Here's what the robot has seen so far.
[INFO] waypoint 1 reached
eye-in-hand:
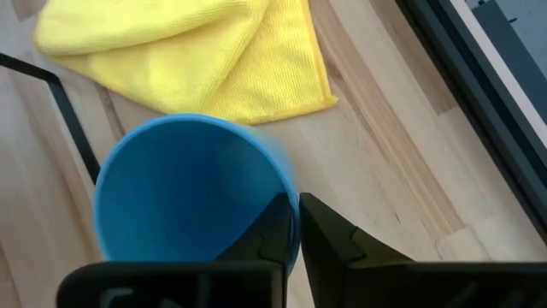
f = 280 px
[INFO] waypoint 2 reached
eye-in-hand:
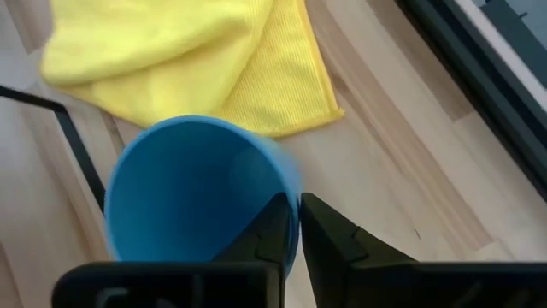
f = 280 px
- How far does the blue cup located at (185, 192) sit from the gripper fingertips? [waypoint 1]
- 6.8 cm
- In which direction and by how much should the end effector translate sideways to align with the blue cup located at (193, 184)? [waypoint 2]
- 5.1 cm left
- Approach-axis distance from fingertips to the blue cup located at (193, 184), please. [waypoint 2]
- 3.5 cm
